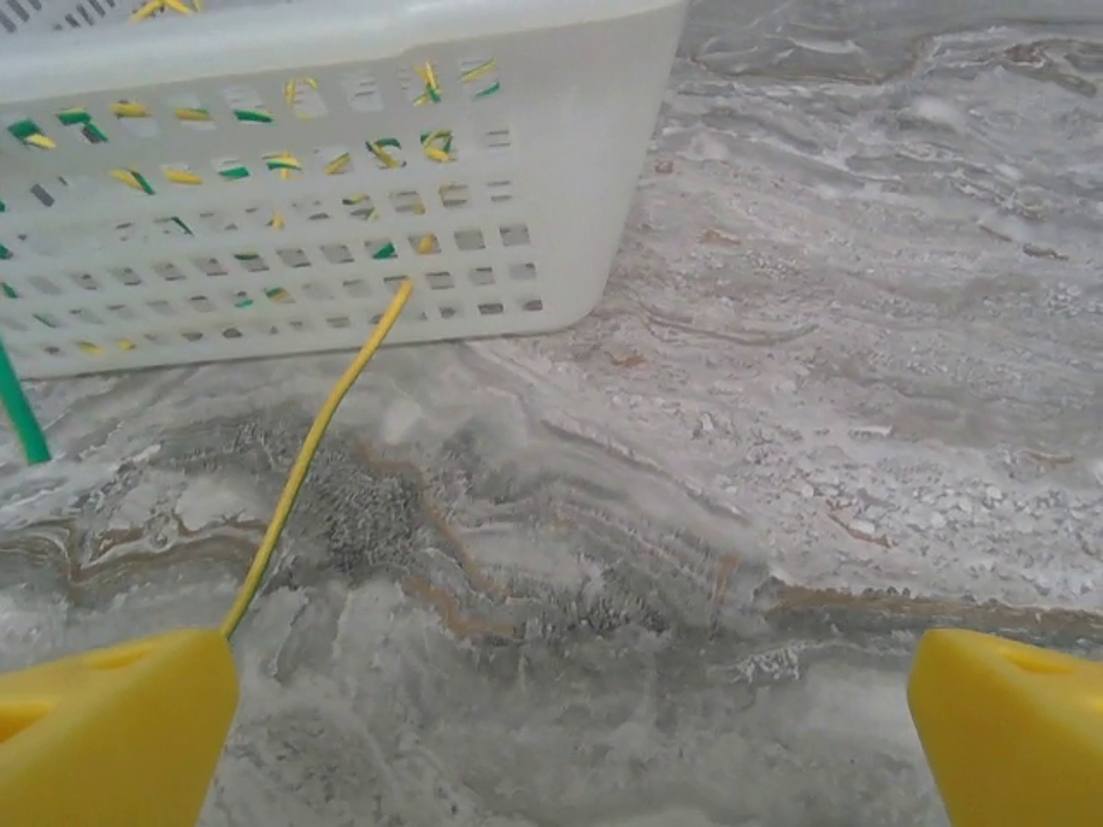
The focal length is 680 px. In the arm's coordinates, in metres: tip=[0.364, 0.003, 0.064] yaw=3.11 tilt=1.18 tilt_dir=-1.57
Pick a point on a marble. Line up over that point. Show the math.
Marble: pixel (614, 569)
Going straight down, the gripper lands at: (592, 764)
Offset right in the image ≈ 0.007 m
Offset up in the image ≈ 0.040 m
Image right, in the arm's axes = (cos(yaw), sin(yaw)) = (cos(3.11), sin(3.11)) = (-1.000, 0.032)
Image up, in the arm's axes = (-sin(yaw), cos(yaw)) = (-0.032, -1.000)
Move = offset right · image right + offset up · image up = 0.007 · (-1.000, 0.032) + 0.040 · (-0.032, -1.000) = (-0.008, -0.040) m
New position = tip + move = (0.364, 0.003) + (-0.008, -0.040) = (0.356, -0.037) m
Distance to move = √((-0.008)² + (-0.040)²) = 0.041 m
Lined up already (within 0.02 m)? 0.041 ≥ 0.02, so no
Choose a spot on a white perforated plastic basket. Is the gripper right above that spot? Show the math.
White perforated plastic basket: pixel (450, 145)
Going straight down, the gripper lands at: (592, 764)
Offset right in the image ≈ -0.019 m
Offset up in the image ≈ 0.084 m
Image right, in the arm's axes = (cos(yaw), sin(yaw)) = (cos(3.11), sin(3.11)) = (-1.000, 0.032)
Image up, in the arm's axes = (-sin(yaw), cos(yaw)) = (-0.032, -1.000)
Move = offset right · image right + offset up · image up = -0.019 · (-1.000, 0.032) + 0.084 · (-0.032, -1.000) = (0.016, -0.085) m
New position = tip + move = (0.364, 0.003) + (0.016, -0.085) = (0.380, -0.082) m
Distance to move = √(0.016² + (-0.085)²) = 0.086 m
Lined up (within 0.02 m)? 0.086 ≥ 0.02, so no
